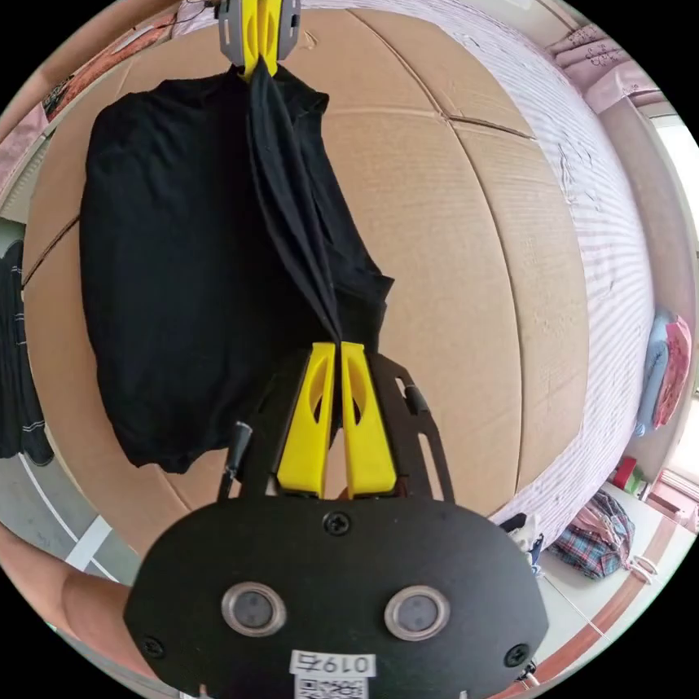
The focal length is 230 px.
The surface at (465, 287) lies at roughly 312 mm from the camera.
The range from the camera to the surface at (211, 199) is 203 mm.
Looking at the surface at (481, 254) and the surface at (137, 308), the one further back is the surface at (481, 254).
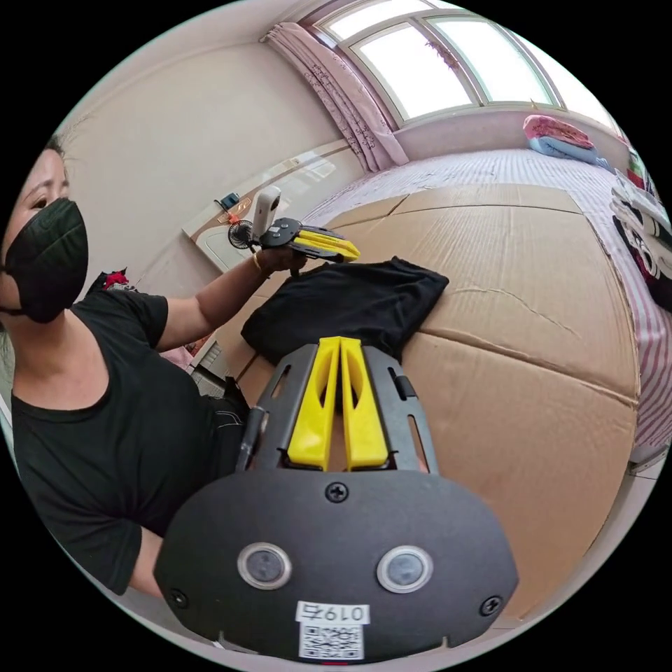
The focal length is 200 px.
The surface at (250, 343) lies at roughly 622 mm from the camera.
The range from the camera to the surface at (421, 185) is 1054 mm.
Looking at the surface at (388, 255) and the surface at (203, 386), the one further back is the surface at (203, 386).
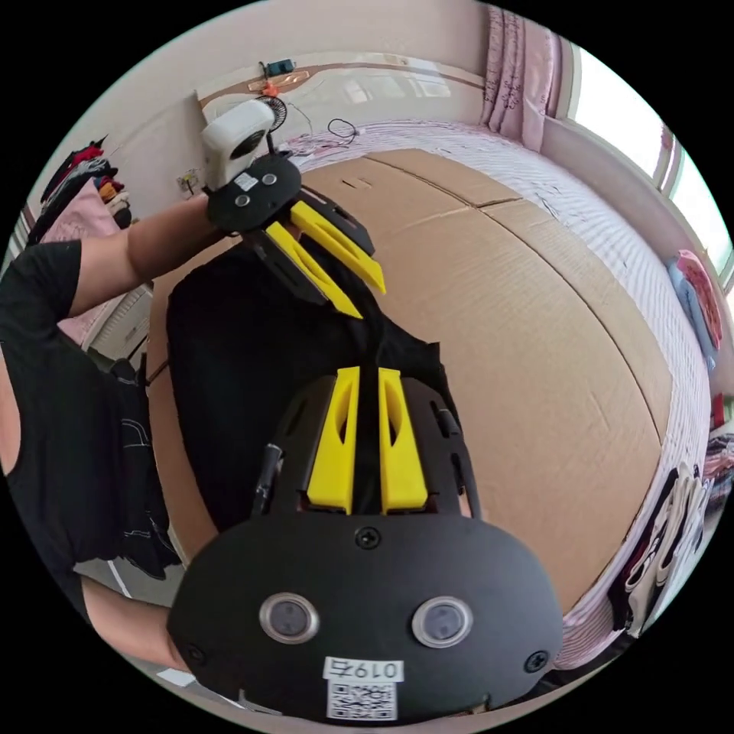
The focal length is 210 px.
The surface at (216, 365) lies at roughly 293 mm from the camera.
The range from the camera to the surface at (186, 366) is 287 mm.
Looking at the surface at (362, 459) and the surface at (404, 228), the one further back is the surface at (404, 228).
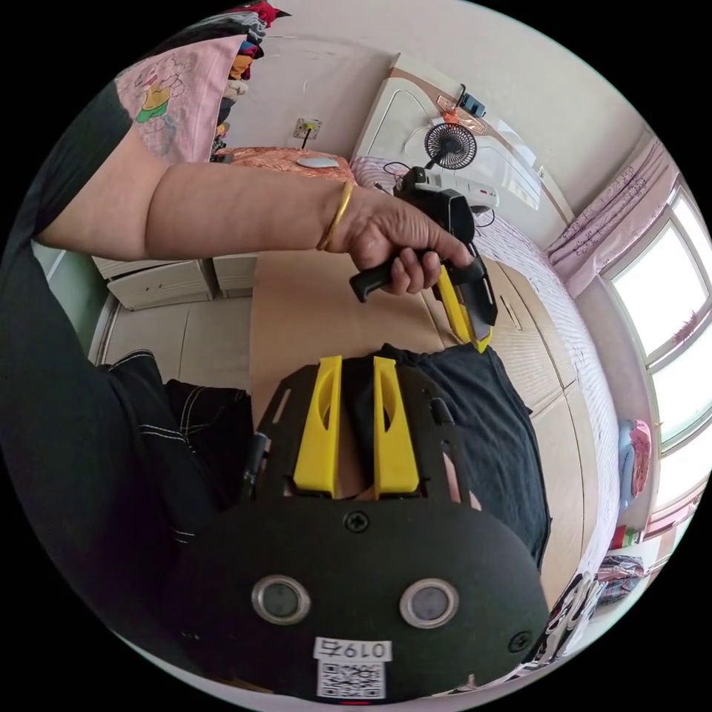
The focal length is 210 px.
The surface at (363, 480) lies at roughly 249 mm from the camera.
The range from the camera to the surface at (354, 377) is 290 mm.
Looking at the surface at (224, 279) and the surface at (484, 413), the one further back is the surface at (224, 279).
